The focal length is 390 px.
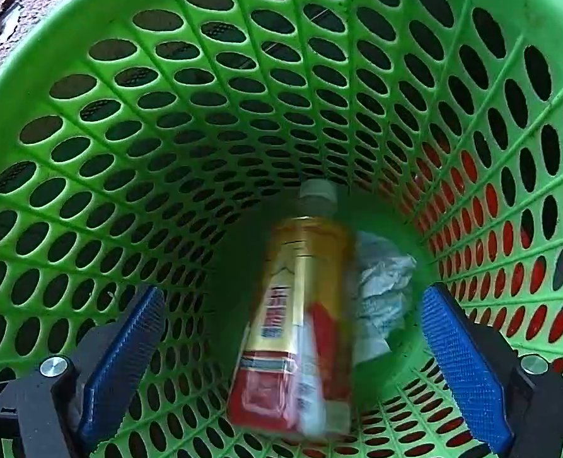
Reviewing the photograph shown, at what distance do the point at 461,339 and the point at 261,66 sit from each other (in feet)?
0.50

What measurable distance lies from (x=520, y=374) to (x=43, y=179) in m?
0.19

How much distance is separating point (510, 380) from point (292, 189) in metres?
0.26

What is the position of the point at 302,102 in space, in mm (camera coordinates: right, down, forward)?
(12, -71, 211)

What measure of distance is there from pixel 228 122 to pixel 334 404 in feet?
0.61

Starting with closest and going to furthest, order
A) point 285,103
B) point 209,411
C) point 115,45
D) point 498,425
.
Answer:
point 498,425
point 115,45
point 285,103
point 209,411

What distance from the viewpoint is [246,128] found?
0.23m

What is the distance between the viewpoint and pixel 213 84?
0.18m

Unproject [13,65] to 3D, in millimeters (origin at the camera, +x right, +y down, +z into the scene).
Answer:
(-107, -60, 116)

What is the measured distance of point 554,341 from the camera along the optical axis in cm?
12.5

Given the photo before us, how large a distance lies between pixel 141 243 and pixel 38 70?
129 mm

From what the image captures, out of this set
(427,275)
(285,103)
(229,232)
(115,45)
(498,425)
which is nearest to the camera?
(498,425)

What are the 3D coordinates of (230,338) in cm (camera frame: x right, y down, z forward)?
(-4.2, 9.0, 30.7)

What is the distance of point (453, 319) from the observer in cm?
9.6

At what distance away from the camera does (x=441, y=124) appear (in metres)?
0.18

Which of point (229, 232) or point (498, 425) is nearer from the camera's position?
point (498, 425)

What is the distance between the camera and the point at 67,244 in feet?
0.58

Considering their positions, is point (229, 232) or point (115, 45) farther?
point (229, 232)

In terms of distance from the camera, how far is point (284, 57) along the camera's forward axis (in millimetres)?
178

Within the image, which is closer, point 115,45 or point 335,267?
point 115,45

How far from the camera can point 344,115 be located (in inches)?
8.47

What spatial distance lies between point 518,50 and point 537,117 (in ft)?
0.09

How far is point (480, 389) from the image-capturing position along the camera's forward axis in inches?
2.97
